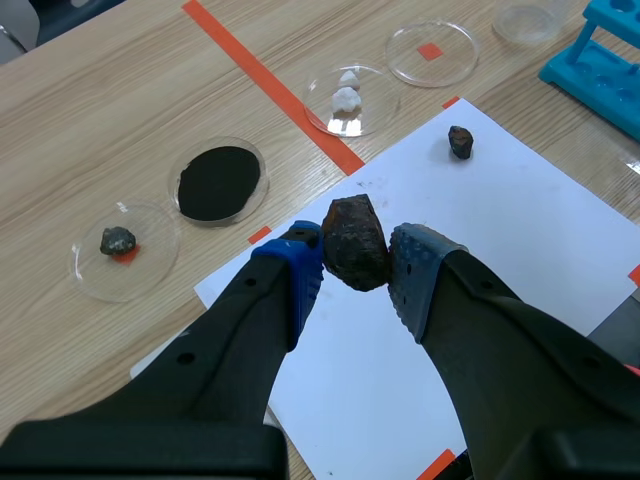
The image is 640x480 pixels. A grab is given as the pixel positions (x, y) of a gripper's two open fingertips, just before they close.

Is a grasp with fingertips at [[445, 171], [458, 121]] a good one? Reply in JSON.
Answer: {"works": true}

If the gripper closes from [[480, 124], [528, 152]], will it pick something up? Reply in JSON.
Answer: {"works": false, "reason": "misses"}

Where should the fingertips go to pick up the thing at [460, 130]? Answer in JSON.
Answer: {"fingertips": [[433, 140], [483, 152]]}

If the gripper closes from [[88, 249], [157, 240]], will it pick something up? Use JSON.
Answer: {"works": true}

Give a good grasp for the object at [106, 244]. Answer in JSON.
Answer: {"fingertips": [[101, 268], [142, 225]]}

